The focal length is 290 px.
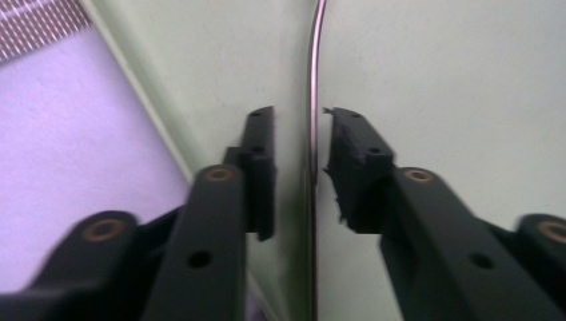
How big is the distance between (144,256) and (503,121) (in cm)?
15.3

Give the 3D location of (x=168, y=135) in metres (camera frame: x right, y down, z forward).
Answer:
(-0.039, -0.008, 0.098)

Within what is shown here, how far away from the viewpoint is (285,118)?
0.365 ft

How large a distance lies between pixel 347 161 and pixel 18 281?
0.383 feet

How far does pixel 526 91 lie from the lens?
0.435 feet

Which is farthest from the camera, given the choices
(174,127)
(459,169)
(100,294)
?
(459,169)

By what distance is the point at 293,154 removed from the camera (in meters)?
0.11

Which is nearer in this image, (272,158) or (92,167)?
(272,158)

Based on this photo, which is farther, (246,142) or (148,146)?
(148,146)

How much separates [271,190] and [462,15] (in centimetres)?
11.6

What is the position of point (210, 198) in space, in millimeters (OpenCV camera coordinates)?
(-17, 9, 68)

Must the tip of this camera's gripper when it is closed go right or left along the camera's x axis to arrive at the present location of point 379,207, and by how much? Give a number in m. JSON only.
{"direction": "right", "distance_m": 0.023}

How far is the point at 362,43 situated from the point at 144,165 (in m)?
0.10

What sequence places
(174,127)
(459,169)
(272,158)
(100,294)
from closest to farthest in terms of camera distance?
(100,294)
(272,158)
(174,127)
(459,169)

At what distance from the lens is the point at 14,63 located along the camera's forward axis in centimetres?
9.6

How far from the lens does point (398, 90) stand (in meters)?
0.12

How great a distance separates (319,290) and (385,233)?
51mm

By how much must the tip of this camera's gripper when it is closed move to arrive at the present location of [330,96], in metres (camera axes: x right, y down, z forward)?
(0.014, -0.021, 0.007)

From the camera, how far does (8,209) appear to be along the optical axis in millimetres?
97

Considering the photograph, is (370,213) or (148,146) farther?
(148,146)

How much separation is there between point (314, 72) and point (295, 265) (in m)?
0.08

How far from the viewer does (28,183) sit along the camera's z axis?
0.321ft

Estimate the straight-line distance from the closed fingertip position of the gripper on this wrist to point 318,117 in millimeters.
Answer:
17

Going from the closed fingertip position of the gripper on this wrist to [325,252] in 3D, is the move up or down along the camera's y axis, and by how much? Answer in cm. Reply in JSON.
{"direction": "down", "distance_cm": 4.1}

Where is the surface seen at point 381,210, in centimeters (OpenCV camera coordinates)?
(2.8, 1.4, 8.2)

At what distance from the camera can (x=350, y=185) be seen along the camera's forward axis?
84mm

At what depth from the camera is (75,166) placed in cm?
10.1
